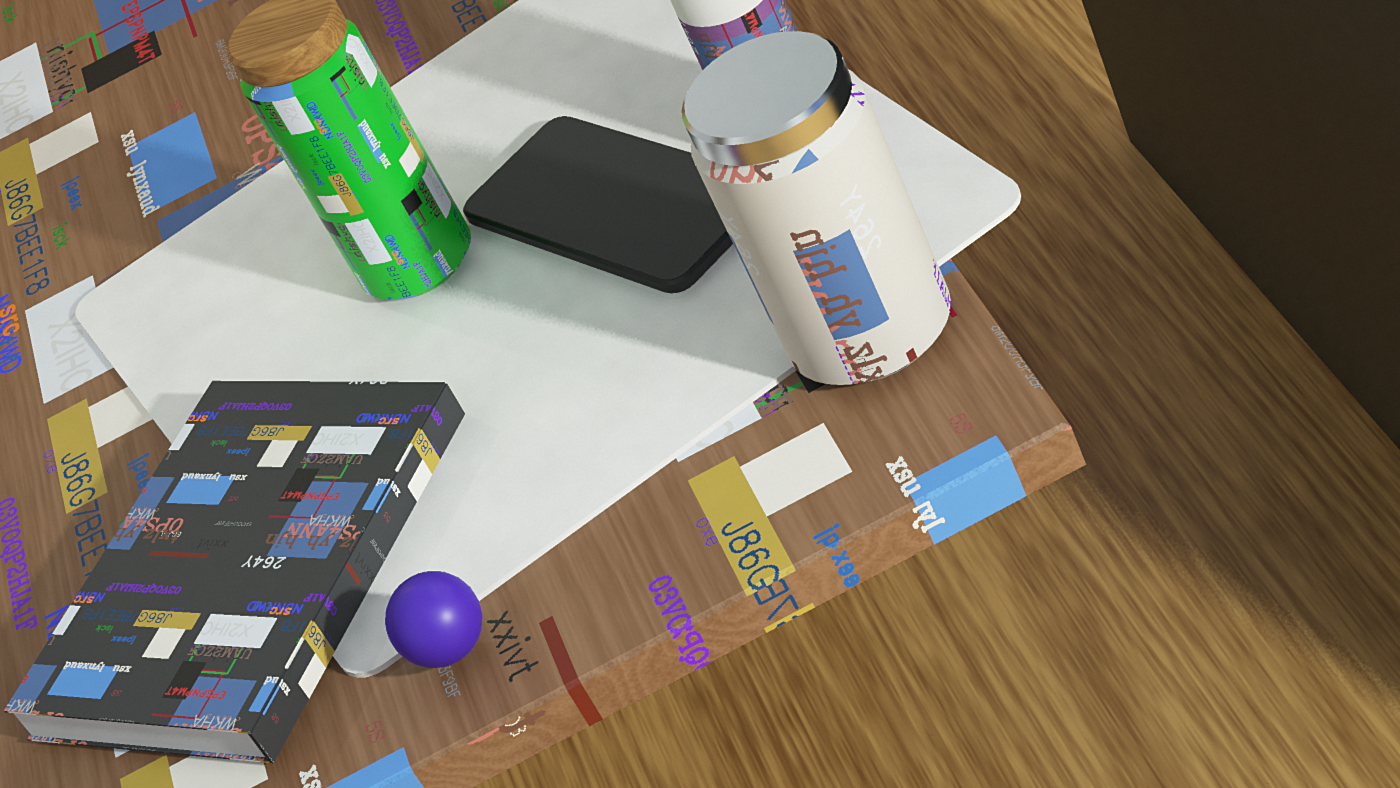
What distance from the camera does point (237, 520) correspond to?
3.989 ft

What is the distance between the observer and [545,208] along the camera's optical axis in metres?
1.32

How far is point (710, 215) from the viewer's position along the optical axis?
1.27 metres

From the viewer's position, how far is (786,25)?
1.26 meters

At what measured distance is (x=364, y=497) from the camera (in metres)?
1.19

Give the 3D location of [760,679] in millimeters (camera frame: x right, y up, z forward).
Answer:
(46, -216, 2073)

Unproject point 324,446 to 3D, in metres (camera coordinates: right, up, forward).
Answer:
(-0.169, -0.024, 1.231)

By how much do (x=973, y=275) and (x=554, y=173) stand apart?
1021mm

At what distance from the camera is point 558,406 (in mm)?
1224

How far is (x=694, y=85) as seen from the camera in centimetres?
110.9

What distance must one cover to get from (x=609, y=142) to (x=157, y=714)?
373 mm

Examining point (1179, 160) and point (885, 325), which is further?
point (1179, 160)

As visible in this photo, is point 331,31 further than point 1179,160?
No

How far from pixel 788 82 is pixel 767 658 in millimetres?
1052

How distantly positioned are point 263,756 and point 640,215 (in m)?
0.32

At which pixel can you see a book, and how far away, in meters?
(238, 568), 1.192 meters

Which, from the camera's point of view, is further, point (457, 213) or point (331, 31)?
point (457, 213)

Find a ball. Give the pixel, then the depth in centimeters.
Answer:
[433, 619], 110.3 centimeters

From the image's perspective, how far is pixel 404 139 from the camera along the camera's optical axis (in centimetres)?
127.9
